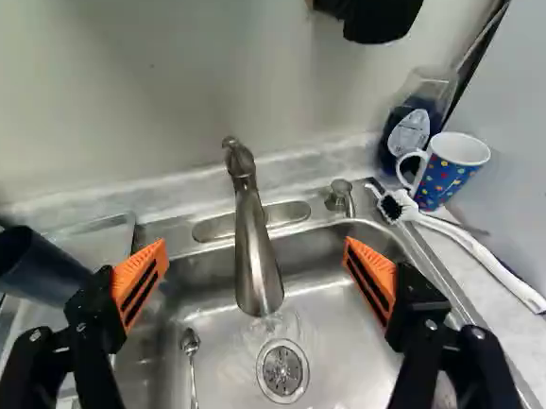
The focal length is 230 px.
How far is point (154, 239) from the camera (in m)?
0.49
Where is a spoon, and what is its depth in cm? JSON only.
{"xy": [190, 344], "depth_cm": 52.6}
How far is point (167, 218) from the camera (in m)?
0.53
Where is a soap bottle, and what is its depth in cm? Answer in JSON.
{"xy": [412, 135], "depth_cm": 43.3}
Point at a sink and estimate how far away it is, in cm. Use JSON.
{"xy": [334, 335], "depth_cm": 52.2}
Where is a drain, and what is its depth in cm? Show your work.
Pixel: (282, 370)
Edge pixels: (257, 371), (308, 371)
Size in the image = 308 - 257 = 51 px
Real size ≈ 11.1 cm
Depth = focal length * real size / size in the image = 230 * 11.1 / 51 = 50.1 cm
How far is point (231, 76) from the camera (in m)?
0.37
